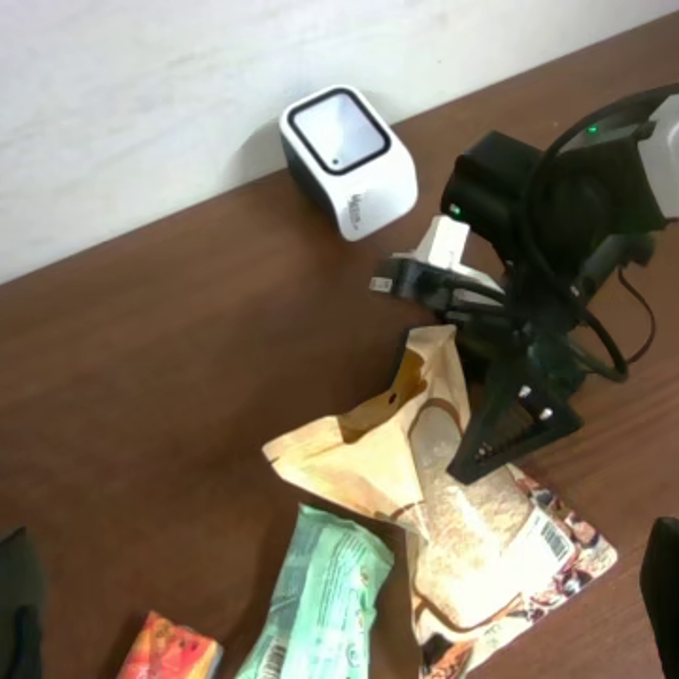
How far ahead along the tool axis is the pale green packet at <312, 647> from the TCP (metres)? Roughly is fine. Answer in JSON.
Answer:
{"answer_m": 0.16}
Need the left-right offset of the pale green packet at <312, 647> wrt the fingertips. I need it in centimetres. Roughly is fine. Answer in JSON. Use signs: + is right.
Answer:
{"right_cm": -2}
